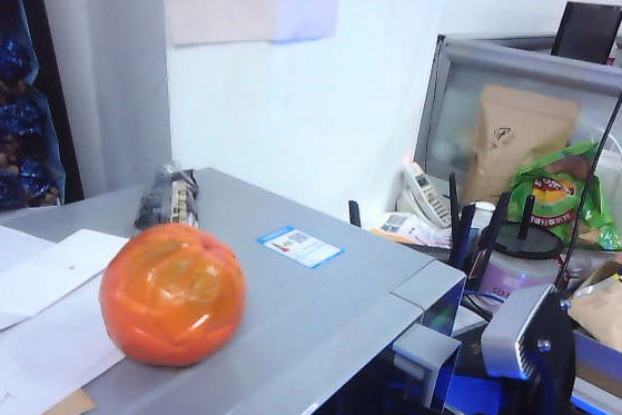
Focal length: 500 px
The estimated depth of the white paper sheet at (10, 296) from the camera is 31.9 centimeters.
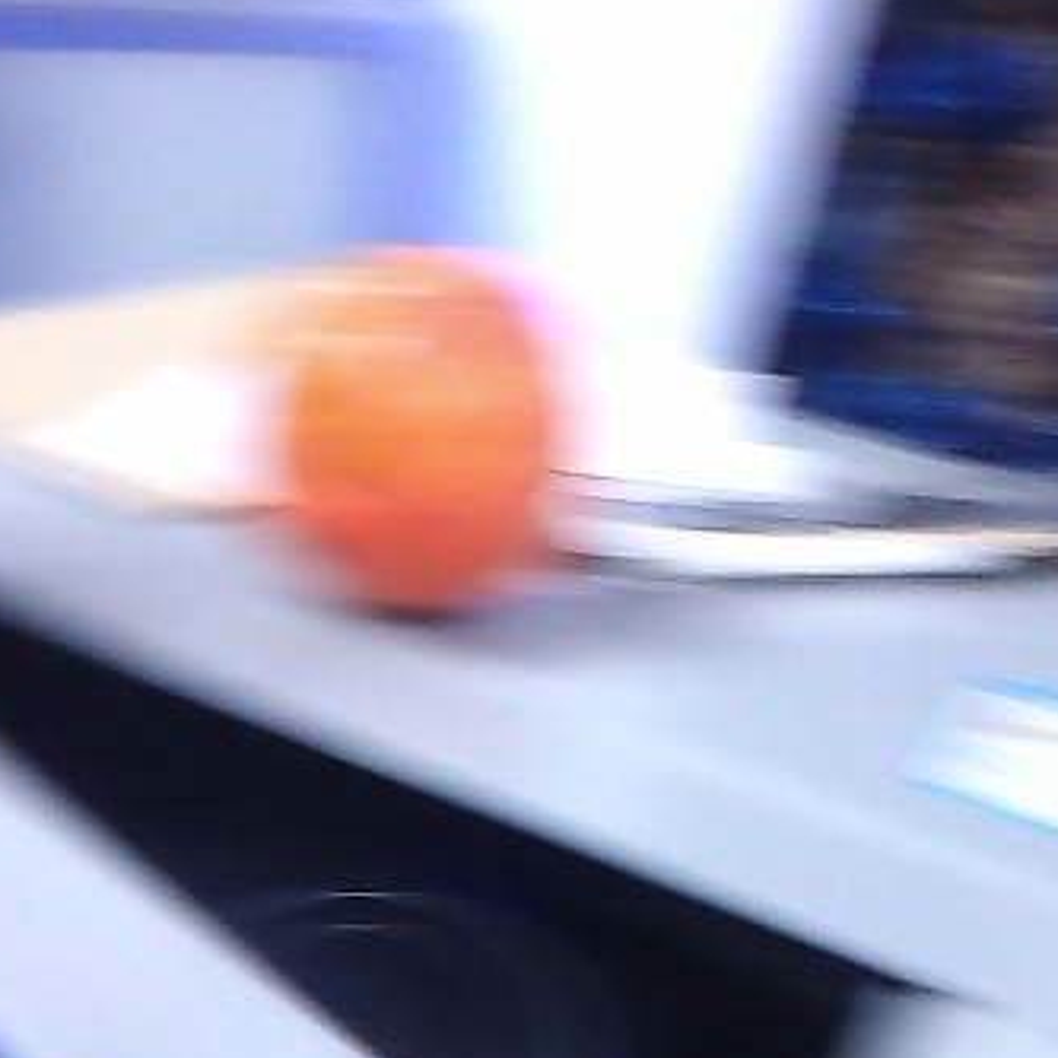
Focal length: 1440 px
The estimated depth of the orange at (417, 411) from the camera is 28.8 centimeters.
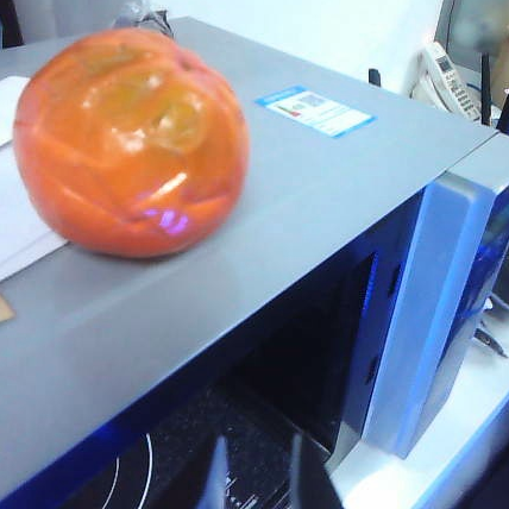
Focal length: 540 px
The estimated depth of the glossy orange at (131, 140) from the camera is 16.0 centimeters.
